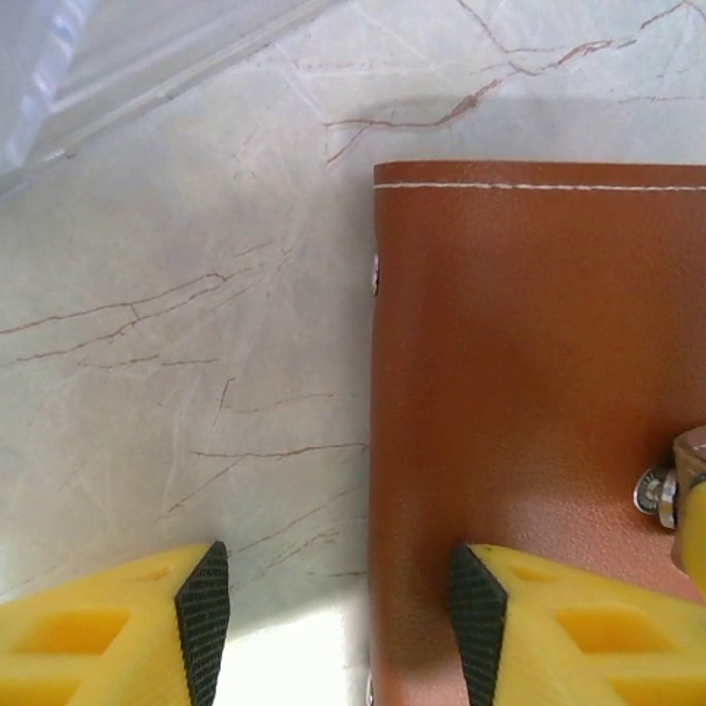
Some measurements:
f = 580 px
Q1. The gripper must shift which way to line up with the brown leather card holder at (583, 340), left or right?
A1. right

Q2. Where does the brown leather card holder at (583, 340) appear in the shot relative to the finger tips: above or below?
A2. above

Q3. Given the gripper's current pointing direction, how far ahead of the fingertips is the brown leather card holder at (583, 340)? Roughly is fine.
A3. about 1 cm

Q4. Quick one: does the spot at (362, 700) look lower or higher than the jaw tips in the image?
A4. lower

